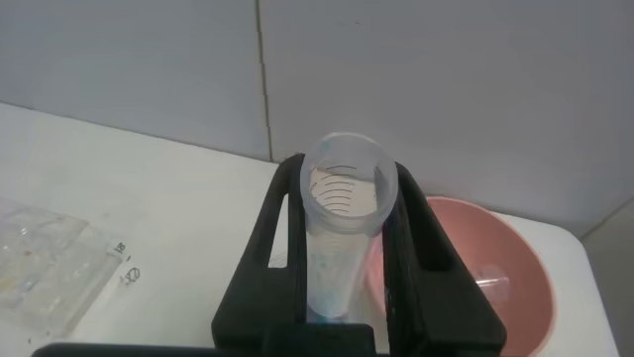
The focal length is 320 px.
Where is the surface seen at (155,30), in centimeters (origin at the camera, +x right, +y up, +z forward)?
(-16.6, 15.8, 33.1)

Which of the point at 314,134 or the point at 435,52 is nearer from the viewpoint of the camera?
the point at 435,52

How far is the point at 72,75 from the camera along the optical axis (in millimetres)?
416

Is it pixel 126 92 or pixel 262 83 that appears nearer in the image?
pixel 262 83

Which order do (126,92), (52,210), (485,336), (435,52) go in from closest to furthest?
(485,336)
(435,52)
(52,210)
(126,92)

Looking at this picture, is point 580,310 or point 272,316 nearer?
point 272,316

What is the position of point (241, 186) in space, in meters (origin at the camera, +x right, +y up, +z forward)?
(-0.093, -0.006, 0.409)

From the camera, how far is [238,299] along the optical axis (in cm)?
7.4

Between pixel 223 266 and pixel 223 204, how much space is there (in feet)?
0.269

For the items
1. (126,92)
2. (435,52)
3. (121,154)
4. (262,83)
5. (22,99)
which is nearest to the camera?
(435,52)

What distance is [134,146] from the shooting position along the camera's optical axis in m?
0.454

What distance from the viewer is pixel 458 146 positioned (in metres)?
0.340

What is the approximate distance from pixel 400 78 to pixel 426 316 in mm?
270

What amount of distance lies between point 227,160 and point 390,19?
274 mm

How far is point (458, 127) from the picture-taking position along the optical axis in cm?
32.3

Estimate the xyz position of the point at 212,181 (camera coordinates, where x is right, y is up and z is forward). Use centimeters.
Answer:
(-13.2, 0.0, 41.4)

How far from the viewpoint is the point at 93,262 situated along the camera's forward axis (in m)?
0.326

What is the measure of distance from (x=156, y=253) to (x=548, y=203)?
1.453 ft

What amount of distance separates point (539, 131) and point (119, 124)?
1.726 feet

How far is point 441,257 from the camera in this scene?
85 mm

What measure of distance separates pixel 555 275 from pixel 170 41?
48.1 cm

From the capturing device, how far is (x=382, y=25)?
269mm

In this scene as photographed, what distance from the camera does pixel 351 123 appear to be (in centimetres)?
35.6
